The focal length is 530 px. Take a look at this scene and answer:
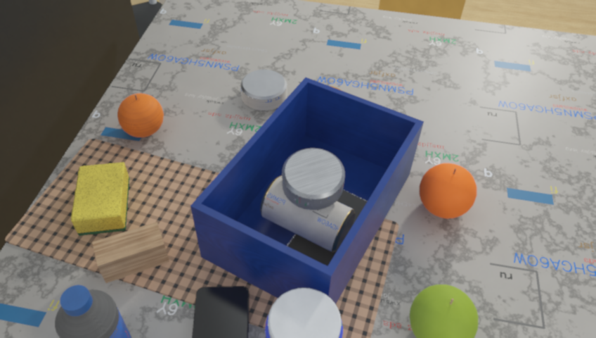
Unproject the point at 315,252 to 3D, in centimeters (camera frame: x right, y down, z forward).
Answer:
(2.4, 11.8, 75.6)

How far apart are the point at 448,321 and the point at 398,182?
0.234 metres

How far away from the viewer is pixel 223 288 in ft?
2.365

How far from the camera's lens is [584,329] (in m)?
0.704

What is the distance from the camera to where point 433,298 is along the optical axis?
2.128ft

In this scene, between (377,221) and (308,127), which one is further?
(308,127)

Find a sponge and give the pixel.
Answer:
(100, 199)

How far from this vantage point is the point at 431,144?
92.6 cm

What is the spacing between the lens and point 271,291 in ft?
2.352

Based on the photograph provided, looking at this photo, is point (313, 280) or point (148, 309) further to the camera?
point (148, 309)

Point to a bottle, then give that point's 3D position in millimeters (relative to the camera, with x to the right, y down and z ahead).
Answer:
(88, 315), at (-225, 157, 573)

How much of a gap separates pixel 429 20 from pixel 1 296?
0.973 m

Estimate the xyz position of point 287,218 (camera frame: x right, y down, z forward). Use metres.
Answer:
(-0.014, 0.068, 0.734)

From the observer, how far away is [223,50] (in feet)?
3.588

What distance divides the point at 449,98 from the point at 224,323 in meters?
0.598

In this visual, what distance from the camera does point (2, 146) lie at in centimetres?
93.3

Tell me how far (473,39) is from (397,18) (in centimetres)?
17.0

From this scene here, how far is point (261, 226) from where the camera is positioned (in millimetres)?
797

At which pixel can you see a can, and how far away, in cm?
(263,90), 95.8 cm
